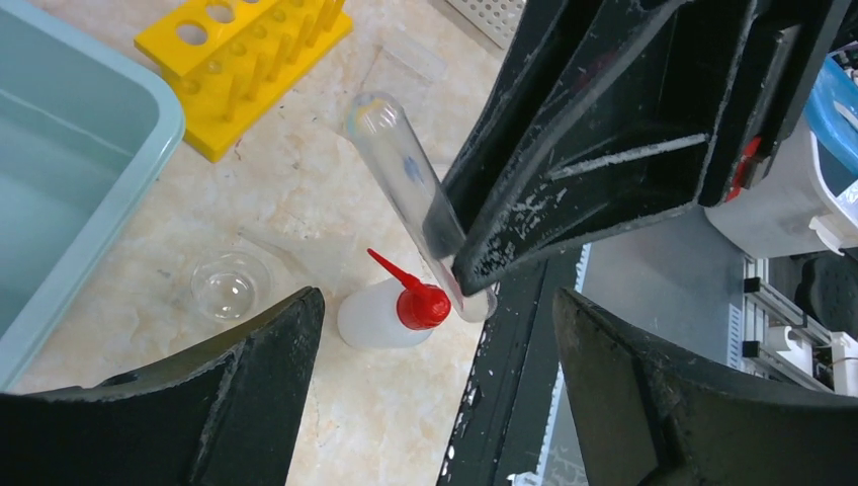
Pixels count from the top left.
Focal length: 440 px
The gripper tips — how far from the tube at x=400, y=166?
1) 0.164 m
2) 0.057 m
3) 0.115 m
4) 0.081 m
2
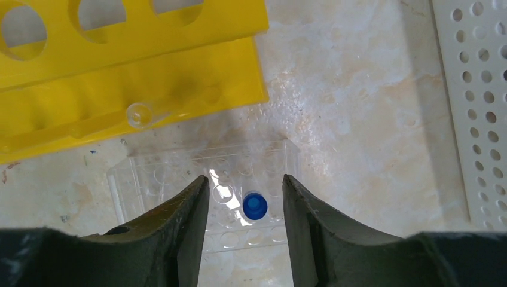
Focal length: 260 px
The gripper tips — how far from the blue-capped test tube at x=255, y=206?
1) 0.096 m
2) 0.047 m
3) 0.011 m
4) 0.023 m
4
